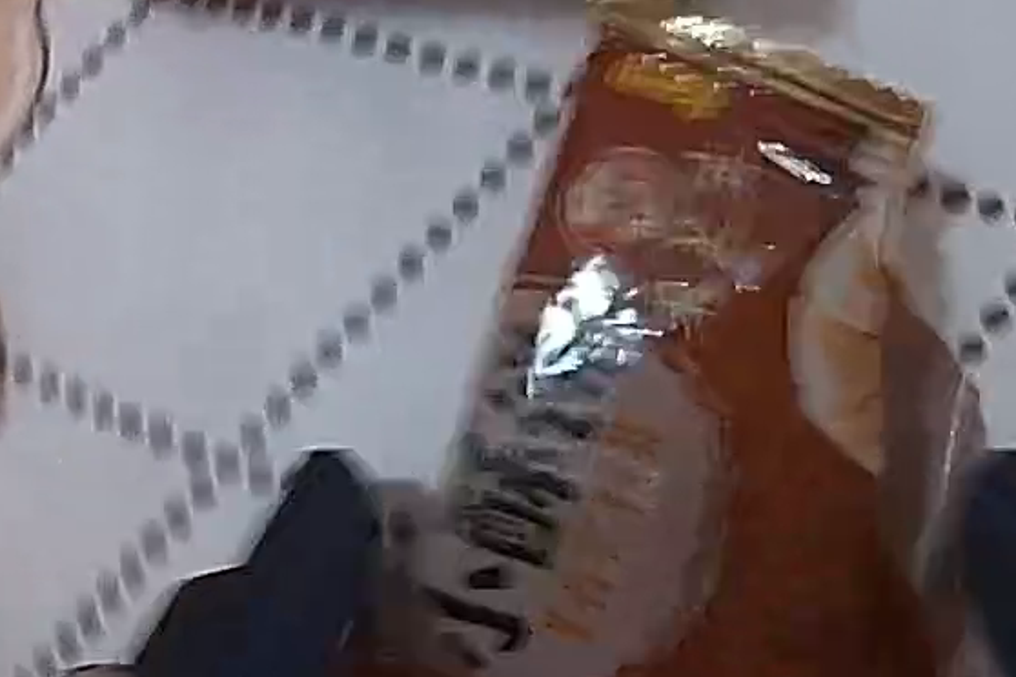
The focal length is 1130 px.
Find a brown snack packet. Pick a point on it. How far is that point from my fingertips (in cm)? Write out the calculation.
Where the fingertips would meet: pixel (676, 490), depth ≈ 12.9 cm
Brown snack packet: pixel (658, 617), depth ≈ 9.0 cm
Forward = object depth − fingertip depth = 9.0 − 12.9 = -3.9 cm
Right of the fingertips ≈ -0.2 cm
Down from the fingertips ≈ 0.0 cm
Distance = √(forward² + right² + down²) = √((-3.9)² + (-0.2)² + 0.0²) = 3.9 cm
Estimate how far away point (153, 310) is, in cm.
12.1
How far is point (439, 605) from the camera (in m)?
0.092
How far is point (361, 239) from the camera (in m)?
0.122
